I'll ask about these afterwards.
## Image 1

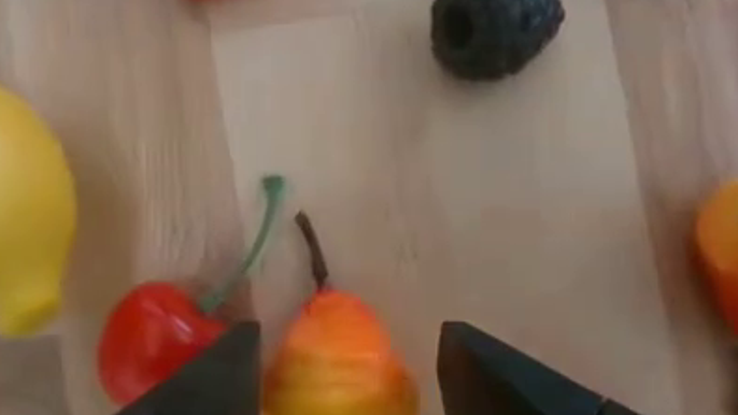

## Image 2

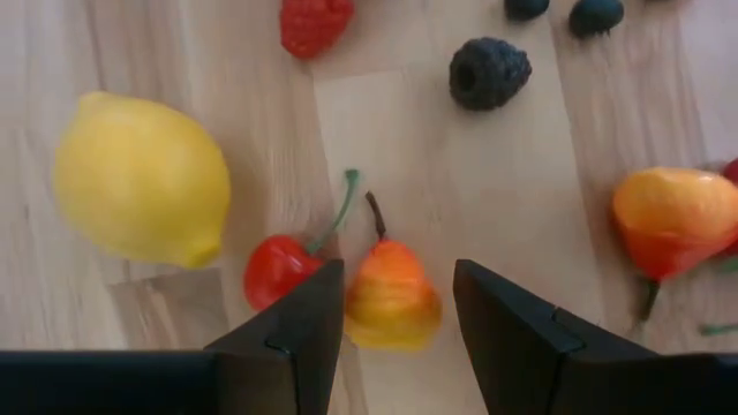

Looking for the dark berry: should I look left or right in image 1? Right.
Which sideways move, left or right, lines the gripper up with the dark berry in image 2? Right.
